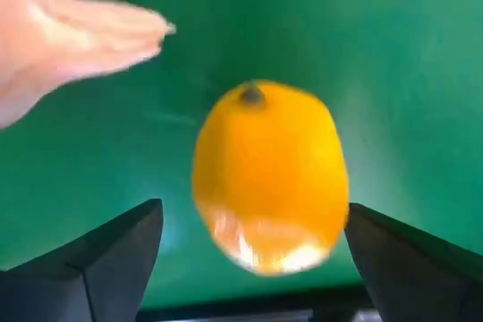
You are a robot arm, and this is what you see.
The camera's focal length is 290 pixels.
In your own frame, how far and which ways do you need to move to touch the garlic bulb at (28, 62)? Measure in cm. Answer: Head 5.9 cm to the left, 5.4 cm up and 2.3 cm back.
